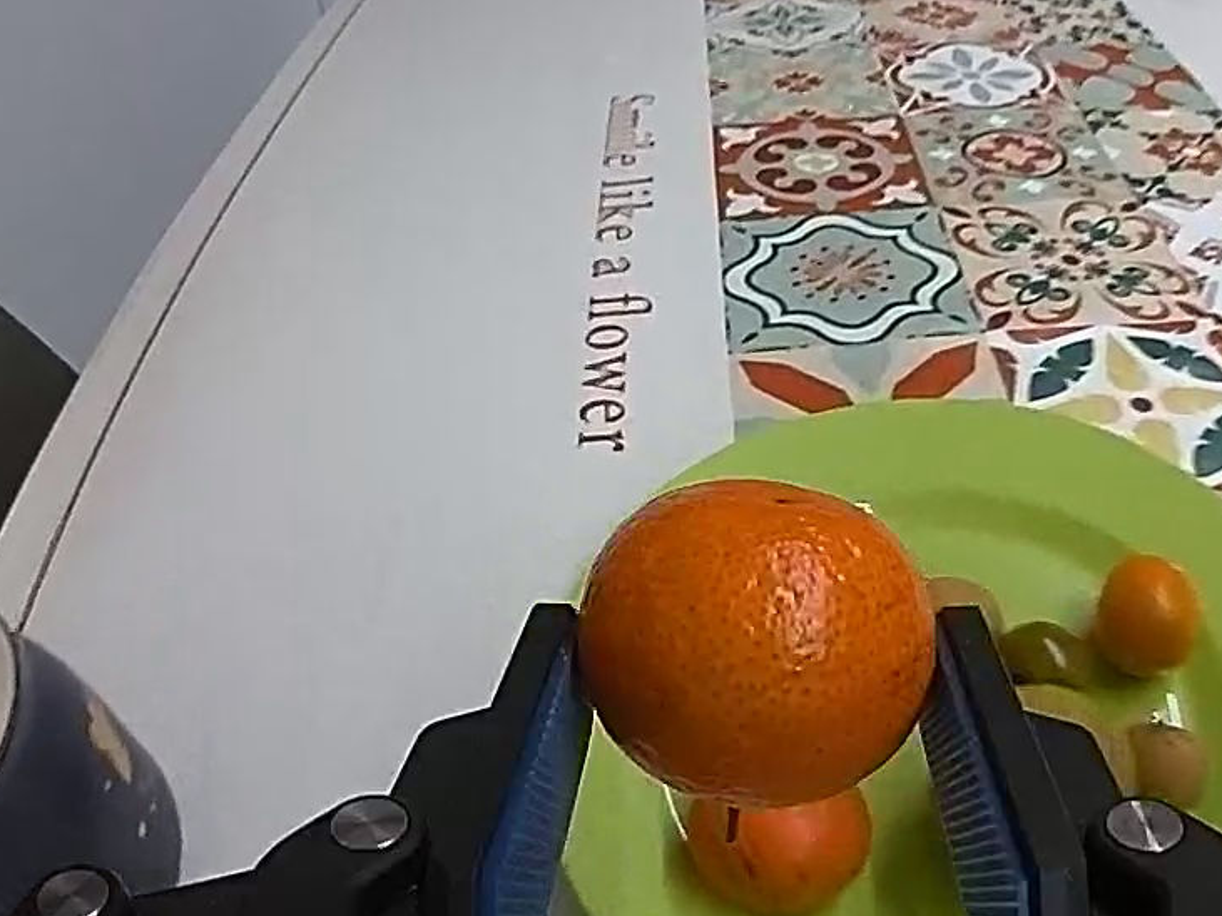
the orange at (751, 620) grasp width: 38 millimeters
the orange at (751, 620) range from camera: 100 millimeters
